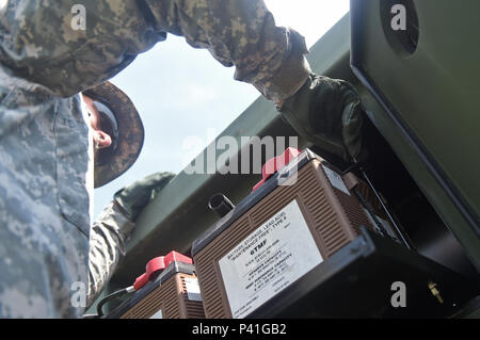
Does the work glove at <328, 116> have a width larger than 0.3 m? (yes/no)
no
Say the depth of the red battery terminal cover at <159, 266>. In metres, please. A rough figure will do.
1.3
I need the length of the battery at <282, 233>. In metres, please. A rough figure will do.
0.3
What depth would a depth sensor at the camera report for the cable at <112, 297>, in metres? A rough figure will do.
1.4
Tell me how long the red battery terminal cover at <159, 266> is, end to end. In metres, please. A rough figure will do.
0.1
